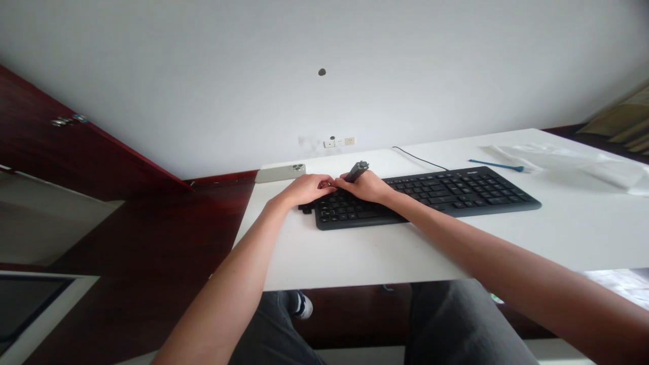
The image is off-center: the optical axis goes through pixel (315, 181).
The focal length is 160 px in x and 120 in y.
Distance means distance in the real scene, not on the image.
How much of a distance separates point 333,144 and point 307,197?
1.157 metres

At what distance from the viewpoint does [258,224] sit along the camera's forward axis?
28.0 centimetres

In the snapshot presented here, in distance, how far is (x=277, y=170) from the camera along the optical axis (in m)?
0.514

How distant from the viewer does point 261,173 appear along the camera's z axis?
0.515 m

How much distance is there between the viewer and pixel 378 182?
31.3 cm

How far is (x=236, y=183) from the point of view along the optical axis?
1.917 m

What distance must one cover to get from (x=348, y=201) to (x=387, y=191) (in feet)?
0.296

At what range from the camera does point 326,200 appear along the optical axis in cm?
37.4

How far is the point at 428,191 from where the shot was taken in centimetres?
34.3

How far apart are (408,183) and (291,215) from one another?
29.2cm

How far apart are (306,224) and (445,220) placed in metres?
0.245

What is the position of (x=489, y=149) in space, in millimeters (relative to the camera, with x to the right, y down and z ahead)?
(486, -118, 438)

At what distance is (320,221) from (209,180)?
190.6 cm

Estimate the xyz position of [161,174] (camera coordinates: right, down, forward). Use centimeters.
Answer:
(-154.1, -9.4, 155.6)

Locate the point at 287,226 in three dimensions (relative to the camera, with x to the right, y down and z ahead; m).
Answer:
(-0.062, 0.129, 0.341)

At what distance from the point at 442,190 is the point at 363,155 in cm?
25.8

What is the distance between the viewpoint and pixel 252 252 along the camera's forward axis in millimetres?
249

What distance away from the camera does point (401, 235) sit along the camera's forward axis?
0.293 meters
